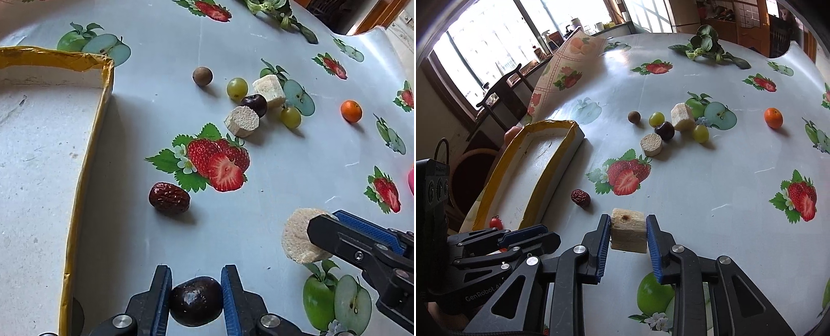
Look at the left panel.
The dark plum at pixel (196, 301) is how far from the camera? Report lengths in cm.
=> 9.9
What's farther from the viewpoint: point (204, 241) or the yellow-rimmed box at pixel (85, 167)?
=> point (204, 241)
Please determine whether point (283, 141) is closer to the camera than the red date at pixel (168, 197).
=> No
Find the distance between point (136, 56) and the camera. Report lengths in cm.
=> 26.3
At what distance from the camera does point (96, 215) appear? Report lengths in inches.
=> 6.5
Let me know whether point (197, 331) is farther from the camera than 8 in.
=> No
